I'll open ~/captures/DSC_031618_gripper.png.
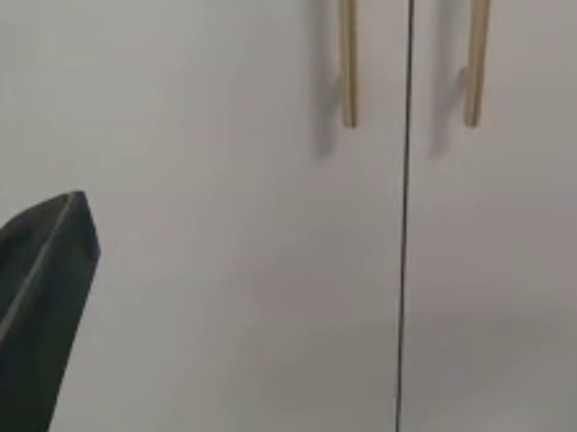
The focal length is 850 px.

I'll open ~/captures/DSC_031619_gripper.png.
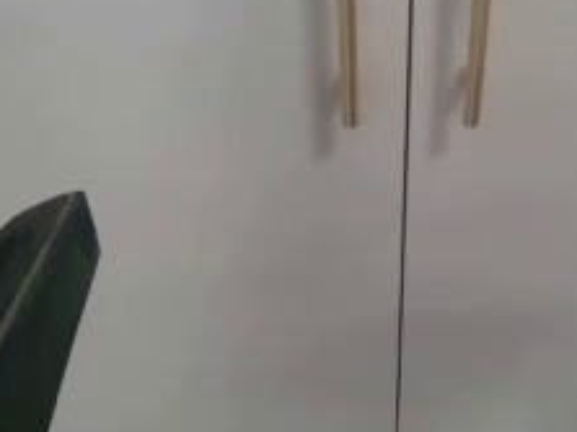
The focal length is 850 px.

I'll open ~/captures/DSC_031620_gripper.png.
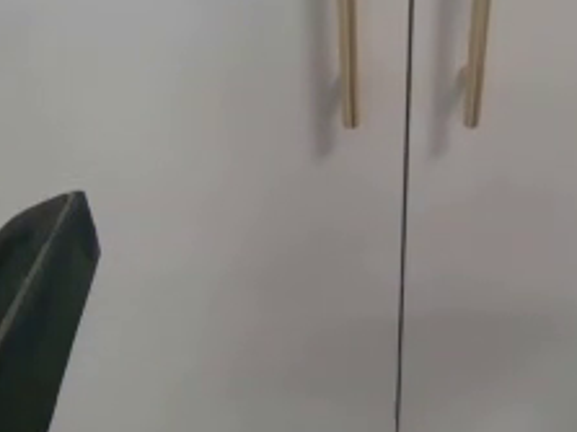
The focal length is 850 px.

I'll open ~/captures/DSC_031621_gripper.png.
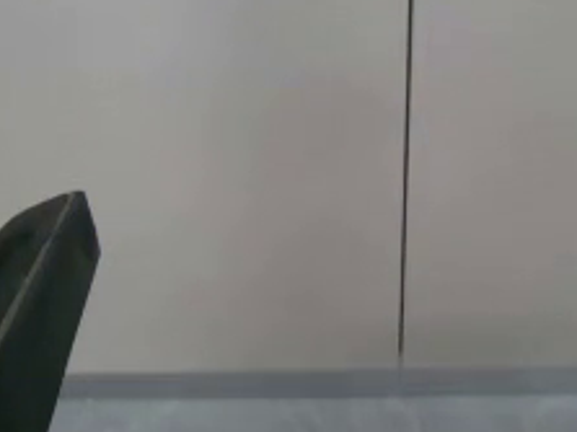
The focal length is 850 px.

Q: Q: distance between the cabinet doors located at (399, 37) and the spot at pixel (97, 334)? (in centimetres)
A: It's about 38.5 cm.
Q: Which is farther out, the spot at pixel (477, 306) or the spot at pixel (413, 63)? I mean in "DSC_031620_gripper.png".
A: The spot at pixel (477, 306) is further away.
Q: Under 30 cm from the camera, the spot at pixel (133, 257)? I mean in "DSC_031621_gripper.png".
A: No
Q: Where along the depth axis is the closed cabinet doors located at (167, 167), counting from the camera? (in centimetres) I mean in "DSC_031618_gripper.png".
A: Roughly 60.4 cm from the viewpoint.
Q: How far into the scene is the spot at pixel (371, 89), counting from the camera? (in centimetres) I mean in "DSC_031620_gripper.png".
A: Its depth is about 55.4 cm.
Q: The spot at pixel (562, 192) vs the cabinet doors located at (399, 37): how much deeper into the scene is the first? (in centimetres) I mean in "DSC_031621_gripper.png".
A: Depth difference is 8.5 cm.
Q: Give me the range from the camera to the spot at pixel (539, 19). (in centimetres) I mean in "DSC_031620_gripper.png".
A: Estimated at 51.4 cm.
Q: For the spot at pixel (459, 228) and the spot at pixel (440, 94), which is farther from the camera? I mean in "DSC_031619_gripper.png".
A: The spot at pixel (459, 228) lies farther out.
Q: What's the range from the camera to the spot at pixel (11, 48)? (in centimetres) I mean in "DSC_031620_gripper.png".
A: Close to 54.3 cm.
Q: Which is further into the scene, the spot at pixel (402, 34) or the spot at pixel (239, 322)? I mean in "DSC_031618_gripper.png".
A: The spot at pixel (239, 322) is the farther one.
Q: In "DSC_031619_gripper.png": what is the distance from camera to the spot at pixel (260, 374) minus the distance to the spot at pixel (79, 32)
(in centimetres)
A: Looks like 23.6 cm.
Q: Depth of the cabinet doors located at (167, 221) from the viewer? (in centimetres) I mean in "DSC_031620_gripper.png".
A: It's 63.9 cm away.
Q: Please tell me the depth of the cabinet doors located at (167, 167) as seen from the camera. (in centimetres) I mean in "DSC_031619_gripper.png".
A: Depth: 60.3 cm.
